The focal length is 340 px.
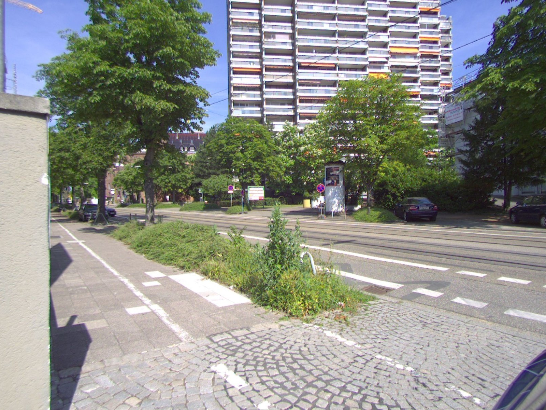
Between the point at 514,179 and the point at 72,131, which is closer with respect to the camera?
the point at 514,179

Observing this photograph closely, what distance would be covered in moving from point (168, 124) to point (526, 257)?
11685 millimetres

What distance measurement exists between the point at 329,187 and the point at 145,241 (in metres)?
19.0

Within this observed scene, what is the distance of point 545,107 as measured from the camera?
16973 mm

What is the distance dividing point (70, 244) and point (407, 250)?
35.9 ft

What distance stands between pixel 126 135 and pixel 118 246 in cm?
489

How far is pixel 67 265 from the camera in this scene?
761 cm

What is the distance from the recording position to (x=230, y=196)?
56429 mm

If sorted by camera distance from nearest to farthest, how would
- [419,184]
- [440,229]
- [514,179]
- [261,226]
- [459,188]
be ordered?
[440,229] → [261,226] → [514,179] → [459,188] → [419,184]

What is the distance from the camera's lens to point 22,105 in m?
1.72

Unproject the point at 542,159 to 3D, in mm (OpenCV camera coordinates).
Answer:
(14523, -2377, 18782)

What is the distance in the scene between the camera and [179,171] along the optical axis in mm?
61004

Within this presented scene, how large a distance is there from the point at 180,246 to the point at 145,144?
262 inches

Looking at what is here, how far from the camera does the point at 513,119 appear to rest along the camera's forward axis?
57.2 ft

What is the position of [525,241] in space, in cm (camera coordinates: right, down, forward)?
(771, 107, 1064)

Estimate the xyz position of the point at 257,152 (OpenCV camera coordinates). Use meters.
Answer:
(-1.75, -5.45, 36.60)

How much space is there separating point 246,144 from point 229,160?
12.9 ft

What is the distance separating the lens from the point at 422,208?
19637mm

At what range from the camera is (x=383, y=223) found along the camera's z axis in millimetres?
18528

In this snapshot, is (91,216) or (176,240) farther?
(91,216)

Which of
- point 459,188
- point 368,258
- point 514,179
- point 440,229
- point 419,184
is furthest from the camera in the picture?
point 419,184

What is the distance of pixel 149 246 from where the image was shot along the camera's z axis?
9.64m

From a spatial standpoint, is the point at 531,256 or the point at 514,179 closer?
the point at 531,256
